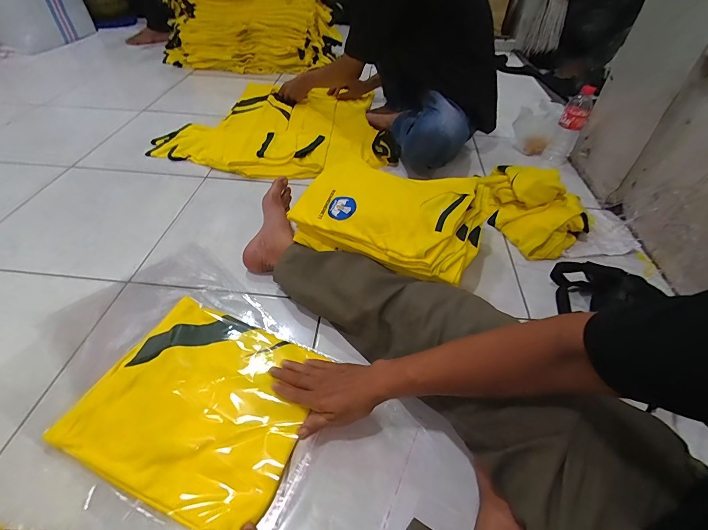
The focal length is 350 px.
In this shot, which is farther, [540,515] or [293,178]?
[293,178]

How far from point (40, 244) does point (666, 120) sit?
1468 mm

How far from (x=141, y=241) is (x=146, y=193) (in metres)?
0.215

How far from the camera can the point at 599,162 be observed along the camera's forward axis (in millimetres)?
1073

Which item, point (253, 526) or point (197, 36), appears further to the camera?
point (197, 36)

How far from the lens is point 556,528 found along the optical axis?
1.111 feet

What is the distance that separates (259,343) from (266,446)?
16.7cm

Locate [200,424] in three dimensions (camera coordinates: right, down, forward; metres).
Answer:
(-0.223, 0.231, 0.504)

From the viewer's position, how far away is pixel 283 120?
1.259 m

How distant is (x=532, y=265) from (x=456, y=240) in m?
0.279

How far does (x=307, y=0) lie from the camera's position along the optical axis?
1561 mm

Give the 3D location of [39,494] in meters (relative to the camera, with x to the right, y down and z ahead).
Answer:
(-0.412, 0.300, 0.455)

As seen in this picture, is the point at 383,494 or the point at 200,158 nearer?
the point at 383,494

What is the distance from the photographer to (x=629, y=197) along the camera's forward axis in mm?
905

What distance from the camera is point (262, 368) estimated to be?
1.846 feet

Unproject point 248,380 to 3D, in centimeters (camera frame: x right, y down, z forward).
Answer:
(-16.7, 18.2, 55.0)

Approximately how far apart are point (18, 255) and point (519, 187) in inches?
45.69

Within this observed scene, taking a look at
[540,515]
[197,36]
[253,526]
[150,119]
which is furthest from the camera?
[197,36]

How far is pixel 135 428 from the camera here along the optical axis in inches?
19.61

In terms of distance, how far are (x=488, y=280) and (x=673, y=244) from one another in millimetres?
415

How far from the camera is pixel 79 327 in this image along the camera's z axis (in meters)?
0.644

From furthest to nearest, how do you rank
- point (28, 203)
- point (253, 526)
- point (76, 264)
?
point (28, 203) > point (76, 264) > point (253, 526)

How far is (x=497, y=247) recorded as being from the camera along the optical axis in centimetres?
82.9
